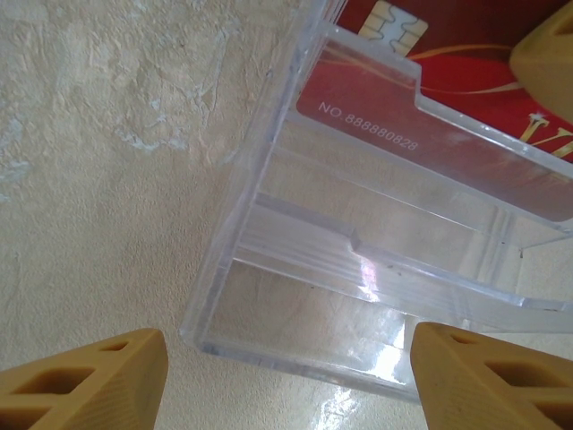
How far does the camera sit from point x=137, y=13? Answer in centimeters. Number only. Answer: 10.9
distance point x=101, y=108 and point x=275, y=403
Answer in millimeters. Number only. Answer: 114
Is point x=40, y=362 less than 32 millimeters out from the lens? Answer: nope
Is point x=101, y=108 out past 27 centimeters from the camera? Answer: nope
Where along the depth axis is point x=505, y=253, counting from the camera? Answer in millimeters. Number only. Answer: 137
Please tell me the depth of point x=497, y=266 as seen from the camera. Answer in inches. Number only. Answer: 5.4
